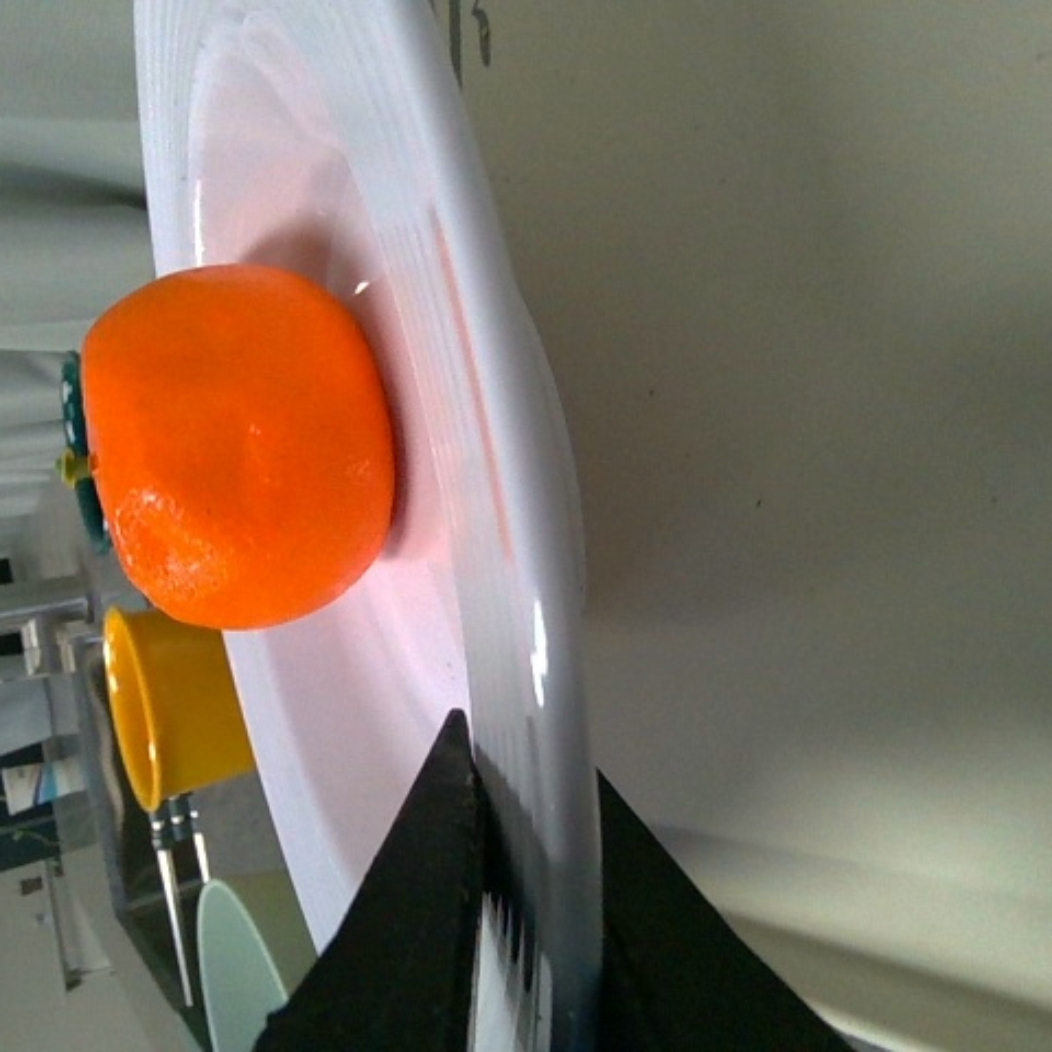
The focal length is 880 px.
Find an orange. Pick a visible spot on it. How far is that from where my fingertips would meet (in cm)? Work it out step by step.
Where the fingertips would meet: pixel (471, 733), depth: about 10.0 cm
Orange: pixel (244, 443), depth: about 14.1 cm
Forward = object depth - fingertip depth = 14.1 - 10.0 = 4.1 cm
Right of the fingertips: about -3.3 cm
Down from the fingertips: about -3.8 cm
Total distance = sqrt(forward^2 + right^2 + down^2) = sqrt(4.1^2 + (-3.3)^2 + (-3.8)^2) = 6.5 cm
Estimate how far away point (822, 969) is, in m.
0.132
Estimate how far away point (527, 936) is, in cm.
7.2
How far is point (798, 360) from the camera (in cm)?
11.9
